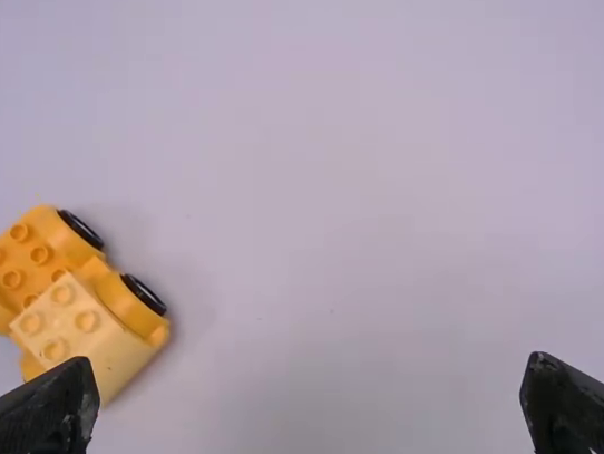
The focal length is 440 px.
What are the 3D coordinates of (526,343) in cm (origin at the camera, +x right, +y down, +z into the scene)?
(11.4, 5.9, 21.9)

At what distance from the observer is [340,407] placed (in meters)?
0.211

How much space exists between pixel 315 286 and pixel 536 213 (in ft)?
0.423

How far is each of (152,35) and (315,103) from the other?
113 mm

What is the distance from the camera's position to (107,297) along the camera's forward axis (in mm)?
193

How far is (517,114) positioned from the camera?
256mm

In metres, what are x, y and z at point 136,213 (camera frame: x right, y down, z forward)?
(-0.090, -0.007, 0.238)

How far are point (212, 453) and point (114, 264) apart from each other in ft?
0.346

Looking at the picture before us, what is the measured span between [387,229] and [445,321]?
0.056 meters

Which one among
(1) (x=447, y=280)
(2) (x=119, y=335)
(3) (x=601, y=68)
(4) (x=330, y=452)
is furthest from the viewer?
(3) (x=601, y=68)

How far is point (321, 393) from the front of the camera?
0.212m

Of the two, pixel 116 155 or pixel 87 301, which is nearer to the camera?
pixel 87 301

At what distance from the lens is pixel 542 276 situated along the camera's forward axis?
0.751 ft

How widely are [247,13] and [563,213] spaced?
22.4 cm

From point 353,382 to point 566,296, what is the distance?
12.1cm

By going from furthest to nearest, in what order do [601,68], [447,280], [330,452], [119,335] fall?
[601,68]
[447,280]
[330,452]
[119,335]

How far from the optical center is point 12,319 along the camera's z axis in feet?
0.645

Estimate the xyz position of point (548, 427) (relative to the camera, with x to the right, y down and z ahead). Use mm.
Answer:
(48, 39, 84)

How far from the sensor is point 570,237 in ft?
0.772

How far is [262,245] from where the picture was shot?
233mm

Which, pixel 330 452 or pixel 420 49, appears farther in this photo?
pixel 420 49

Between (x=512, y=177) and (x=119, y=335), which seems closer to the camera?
(x=119, y=335)

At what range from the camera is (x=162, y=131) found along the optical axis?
252 mm
